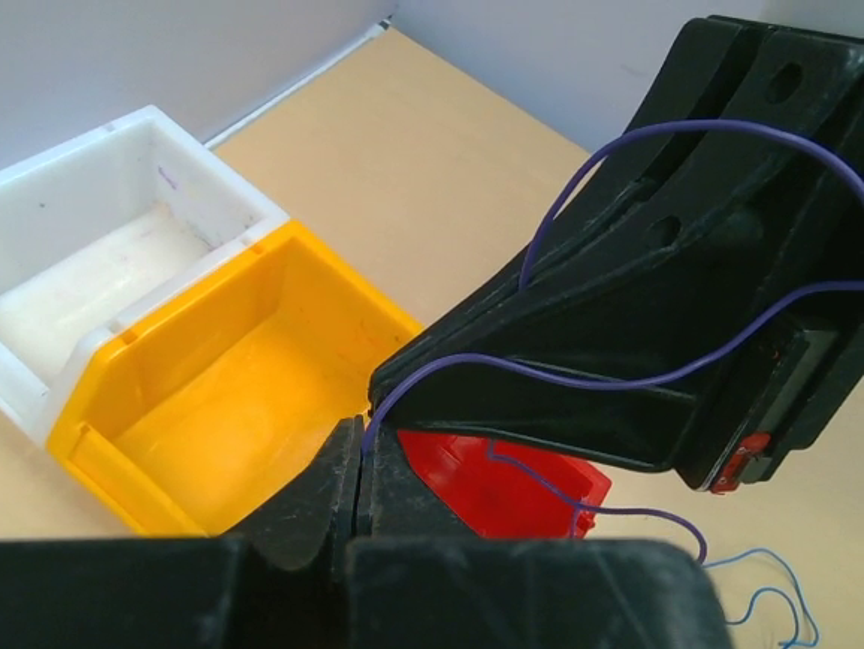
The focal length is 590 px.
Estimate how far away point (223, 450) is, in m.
0.344
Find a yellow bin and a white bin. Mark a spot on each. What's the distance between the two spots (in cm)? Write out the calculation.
Yellow bin: pixel (211, 403), depth ≈ 35.6 cm
White bin: pixel (35, 262), depth ≈ 34.7 cm
Offset in the image plane ≈ 13.4 cm
Depth offset = 35.6 − 34.7 = 0.9 cm
Straight-line distance = √(offset in the image plane² + depth offset²) = √(13.4² + 0.9²) = 13.4 cm
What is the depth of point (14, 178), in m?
0.308
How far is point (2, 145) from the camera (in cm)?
30.1
